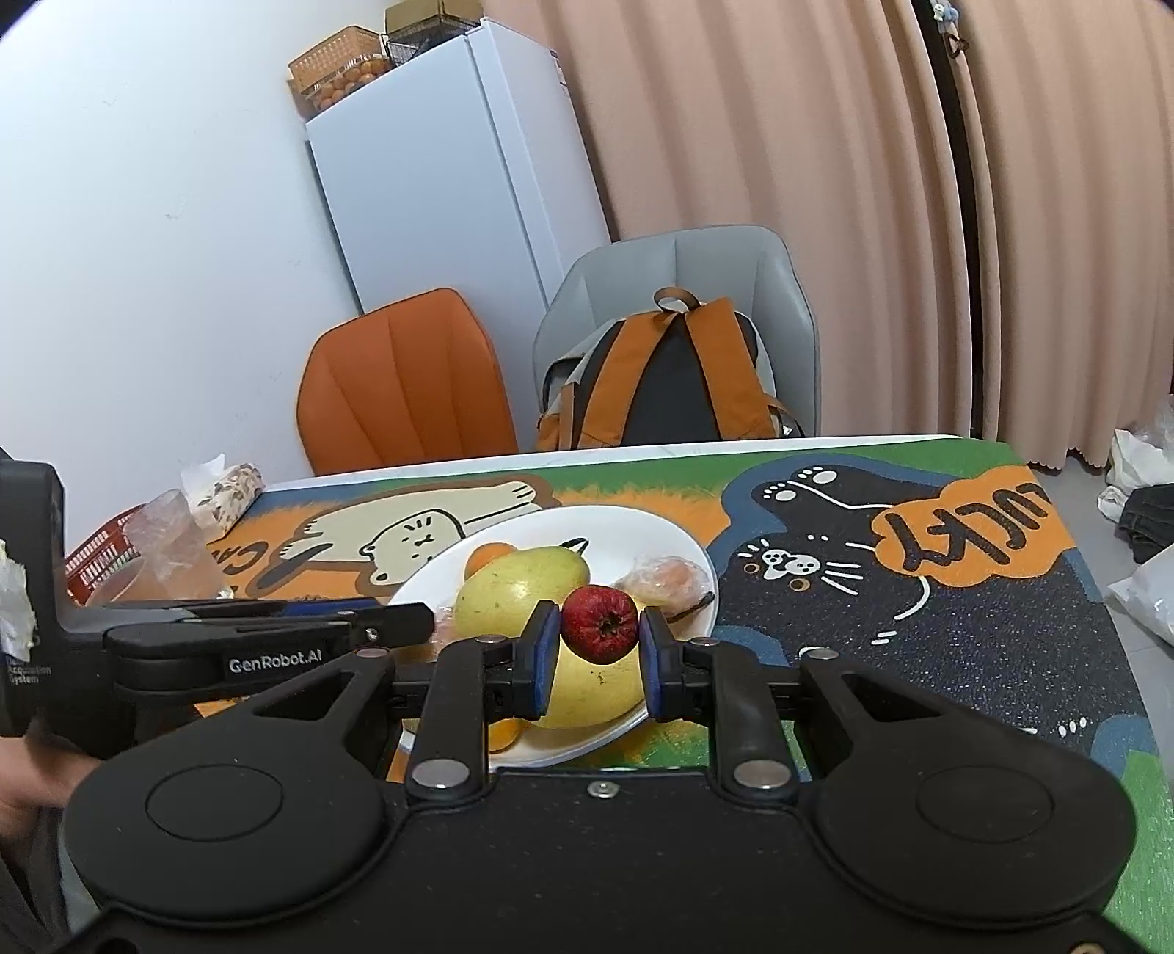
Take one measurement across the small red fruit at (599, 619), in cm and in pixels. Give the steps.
Real size: about 2.0 cm
Edges: (599, 585), (599, 663)
Size in pixels = 663 - 585 = 78 px
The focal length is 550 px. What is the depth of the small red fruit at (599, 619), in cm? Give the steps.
Distance = focal length * real size / size in pixels = 550 * 2.0 / 78 = 14.1 cm
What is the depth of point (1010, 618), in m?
0.232
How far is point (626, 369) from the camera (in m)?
0.760
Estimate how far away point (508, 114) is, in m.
0.899
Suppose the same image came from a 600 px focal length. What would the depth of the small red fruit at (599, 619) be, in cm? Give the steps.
Distance = focal length * real size / size in pixels = 600 * 2.0 / 78 = 15.4 cm
